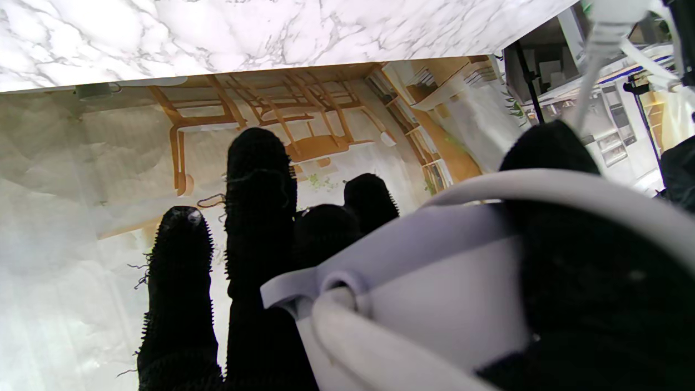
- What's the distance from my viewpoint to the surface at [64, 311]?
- roughly 44.4 cm
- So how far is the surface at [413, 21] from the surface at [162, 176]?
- roughly 52.5 cm
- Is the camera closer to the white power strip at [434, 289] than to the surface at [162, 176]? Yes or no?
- yes
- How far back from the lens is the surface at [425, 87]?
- roughly 119.2 cm
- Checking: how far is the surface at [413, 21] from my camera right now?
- roughly 48.3 cm
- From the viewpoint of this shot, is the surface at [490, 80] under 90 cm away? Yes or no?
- no
